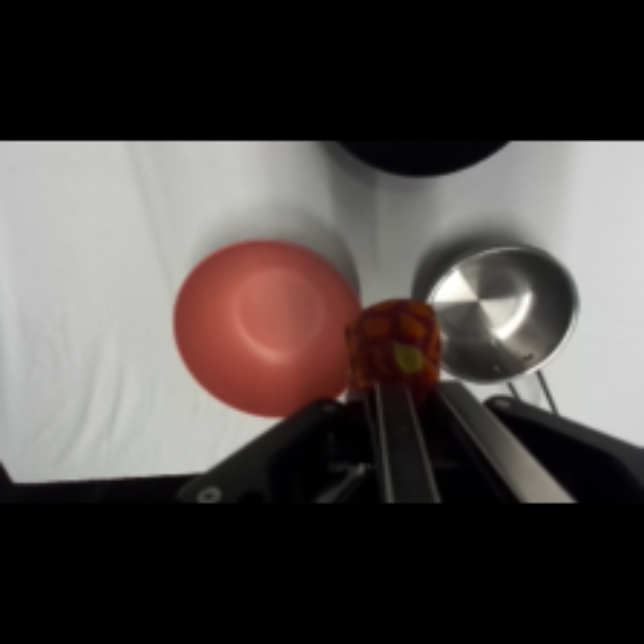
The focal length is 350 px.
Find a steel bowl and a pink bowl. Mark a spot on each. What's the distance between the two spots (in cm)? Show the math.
Steel bowl: at (504, 314), depth: about 34.6 cm
Pink bowl: at (260, 326), depth: about 36.5 cm
Offset across the image: about 24.7 cm
Depth offset = 36.5 - 34.6 = 1.9 cm
Total distance = sqrt(offset across the image^2 + depth offset^2) = sqrt(24.7^2 + 1.9^2) = 24.8 cm
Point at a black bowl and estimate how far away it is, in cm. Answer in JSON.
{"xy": [398, 156], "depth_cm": 27.1}
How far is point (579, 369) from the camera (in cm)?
36.9
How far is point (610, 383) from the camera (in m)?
0.374
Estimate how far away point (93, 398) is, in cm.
41.5
